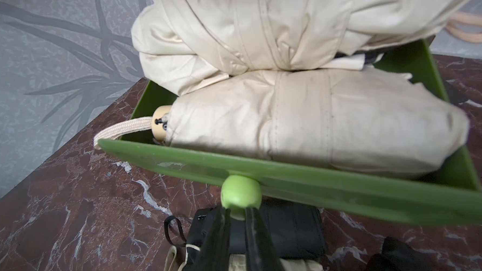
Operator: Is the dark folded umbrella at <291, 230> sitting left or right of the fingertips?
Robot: right
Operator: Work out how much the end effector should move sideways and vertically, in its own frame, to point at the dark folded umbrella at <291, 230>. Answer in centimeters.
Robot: right: 5.7cm, down: 10.2cm
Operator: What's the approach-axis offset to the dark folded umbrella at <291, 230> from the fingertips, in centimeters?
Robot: 5.5cm
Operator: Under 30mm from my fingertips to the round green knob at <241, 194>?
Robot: yes
